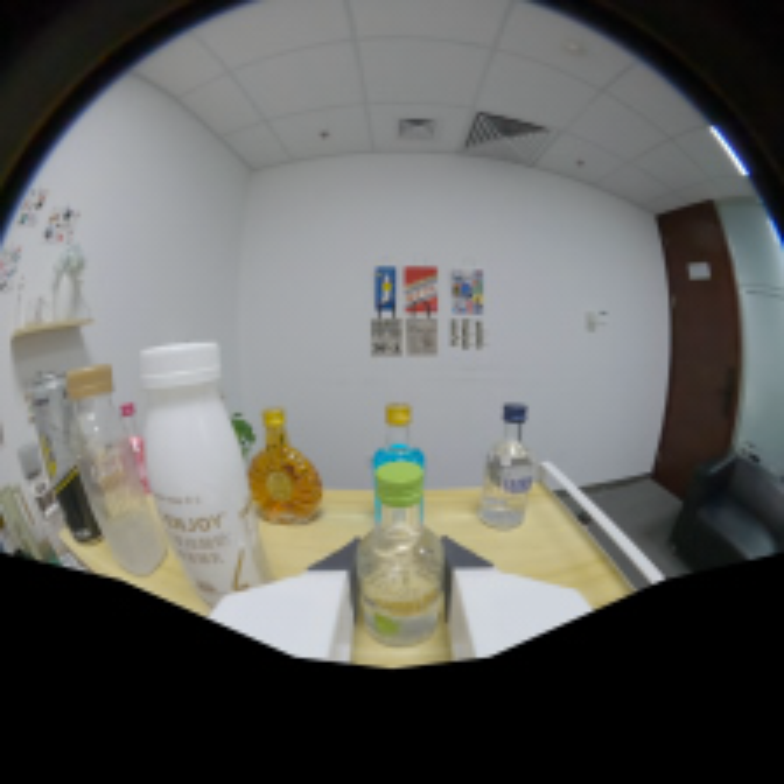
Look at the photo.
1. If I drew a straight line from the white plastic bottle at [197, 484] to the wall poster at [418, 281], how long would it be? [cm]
188.7
